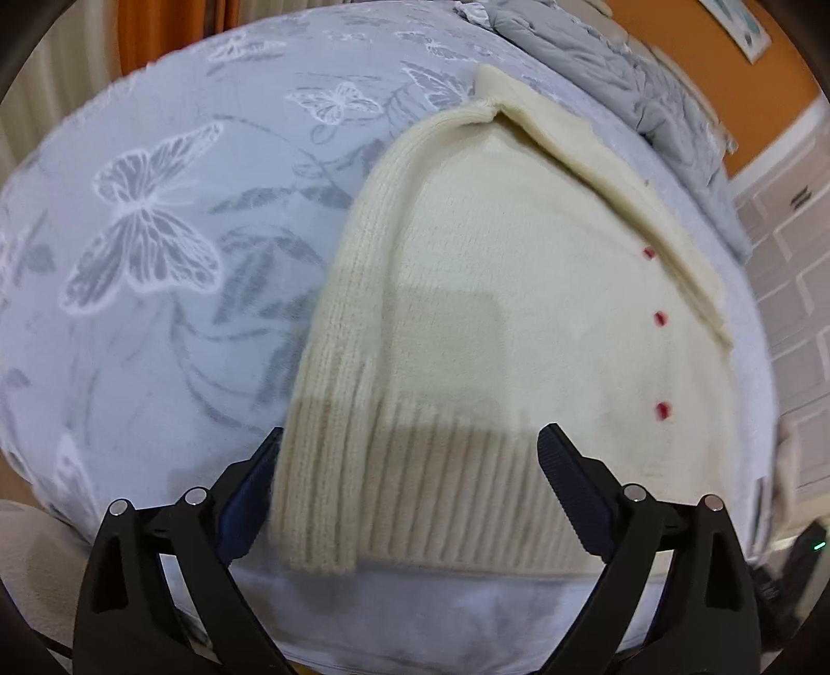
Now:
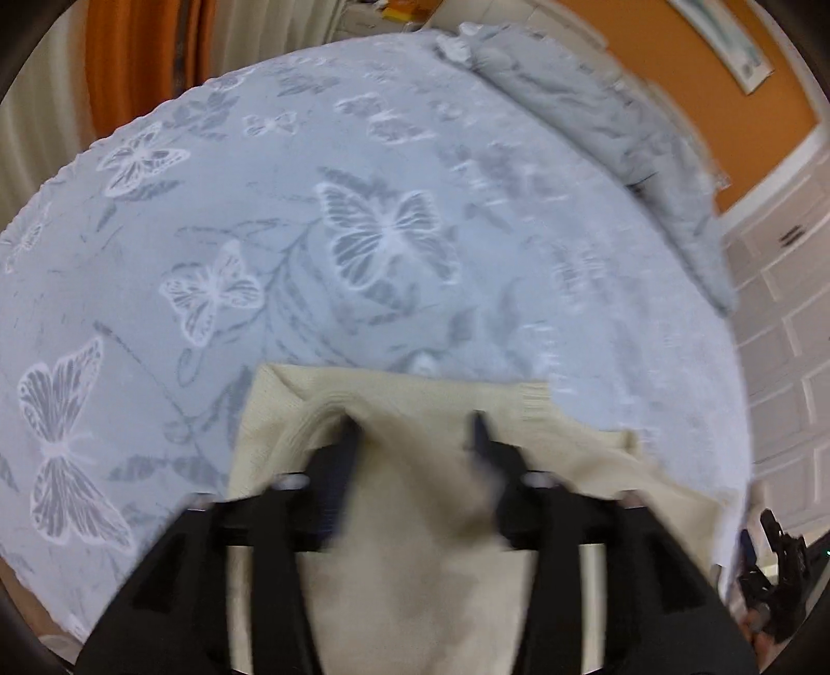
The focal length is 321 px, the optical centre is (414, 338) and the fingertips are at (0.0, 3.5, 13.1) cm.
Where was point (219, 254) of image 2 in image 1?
[337, 86]
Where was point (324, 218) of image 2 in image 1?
[416, 83]
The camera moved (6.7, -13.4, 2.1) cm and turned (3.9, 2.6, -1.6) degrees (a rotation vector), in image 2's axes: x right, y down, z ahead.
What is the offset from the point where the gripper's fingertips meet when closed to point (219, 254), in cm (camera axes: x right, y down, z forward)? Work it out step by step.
Match in image 1: (337, 86)
Lens distortion: too large to triangulate
Estimated depth ≈ 18.2 cm
Right of the camera ≈ -13.2 cm
Down from the camera ≈ -5.7 cm
From the fingertips = (right, down, depth) − fingertips = (-13.2, -5.7, 18.2) − (0.0, 3.5, 13.1) = (-13.2, -9.2, 5.1) cm
Would closing now pinch that exact spot? no
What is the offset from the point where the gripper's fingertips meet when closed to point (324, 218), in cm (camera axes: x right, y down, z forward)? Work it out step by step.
Match in image 1: (416, 83)
Lens distortion: too large to triangulate
Estimated depth ≈ 22.9 cm
Right of the camera ≈ -6.9 cm
Down from the camera ≈ -9.2 cm
From the fingertips = (right, down, depth) − fingertips = (-6.9, -9.2, 22.9) − (0.0, 3.5, 13.1) = (-6.9, -12.7, 9.8) cm
Would closing now pinch that exact spot? no
